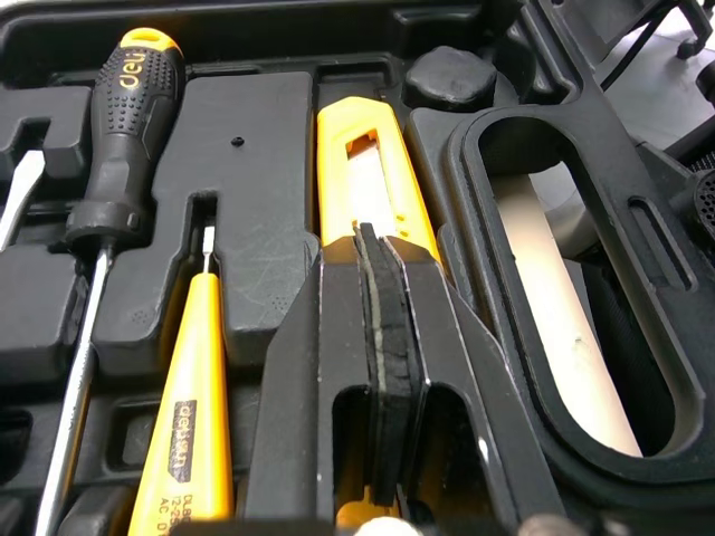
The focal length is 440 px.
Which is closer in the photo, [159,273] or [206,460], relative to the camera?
[206,460]

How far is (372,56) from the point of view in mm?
160

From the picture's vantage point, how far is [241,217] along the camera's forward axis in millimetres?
112

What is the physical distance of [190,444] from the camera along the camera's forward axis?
8.2 centimetres

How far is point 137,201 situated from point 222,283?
0.116 feet

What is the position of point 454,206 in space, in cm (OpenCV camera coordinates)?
(2.4, -1.5, 11.0)

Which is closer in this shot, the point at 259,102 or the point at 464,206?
the point at 464,206

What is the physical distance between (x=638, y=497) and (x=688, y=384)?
0.023 meters

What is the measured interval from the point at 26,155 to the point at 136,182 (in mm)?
39

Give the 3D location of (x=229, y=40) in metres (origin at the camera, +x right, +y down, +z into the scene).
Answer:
(-0.045, -0.080, 0.156)

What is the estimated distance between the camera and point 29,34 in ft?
0.489

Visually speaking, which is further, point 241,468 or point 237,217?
point 237,217

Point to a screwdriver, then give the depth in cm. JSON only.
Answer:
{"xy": [133, 124], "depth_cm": 12.4}

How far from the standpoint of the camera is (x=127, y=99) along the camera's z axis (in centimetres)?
12.5

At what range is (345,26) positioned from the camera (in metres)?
0.154

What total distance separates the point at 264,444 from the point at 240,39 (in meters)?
0.148

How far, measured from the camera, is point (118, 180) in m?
0.115

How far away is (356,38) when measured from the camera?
0.157 meters
